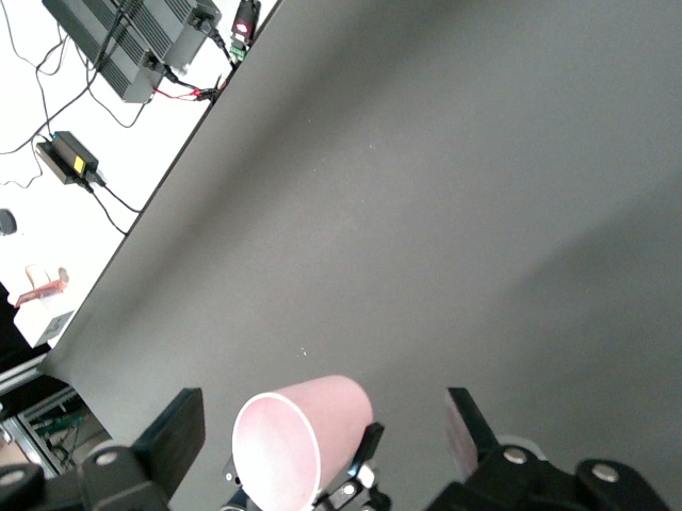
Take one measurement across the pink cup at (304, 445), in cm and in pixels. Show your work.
True span ≈ 9.7 cm
Edges: (236, 464), (363, 429)
Apparent span = √((363 - 236)² + (464 - 429)²) = 132 px
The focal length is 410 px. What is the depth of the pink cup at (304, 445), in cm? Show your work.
Distance from the camera = focal length · true span / apparent span = 410 · 9.7 / 132 = 30.1 cm
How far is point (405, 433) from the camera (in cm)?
71.8
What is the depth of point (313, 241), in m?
0.69
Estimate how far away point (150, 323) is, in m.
0.93
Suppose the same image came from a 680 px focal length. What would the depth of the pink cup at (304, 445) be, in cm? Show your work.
Distance from the camera = focal length · true span / apparent span = 680 · 9.7 / 132 = 50.0 cm
